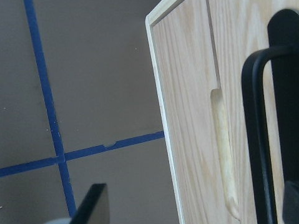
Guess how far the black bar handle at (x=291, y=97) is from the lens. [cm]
17.3 centimeters
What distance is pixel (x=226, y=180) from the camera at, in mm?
278 millimeters
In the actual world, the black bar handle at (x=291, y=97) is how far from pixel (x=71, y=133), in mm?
279 millimeters
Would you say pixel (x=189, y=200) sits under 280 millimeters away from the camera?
No
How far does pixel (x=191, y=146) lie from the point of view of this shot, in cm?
33.5 centimeters
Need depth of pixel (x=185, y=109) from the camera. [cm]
33.4 centimeters
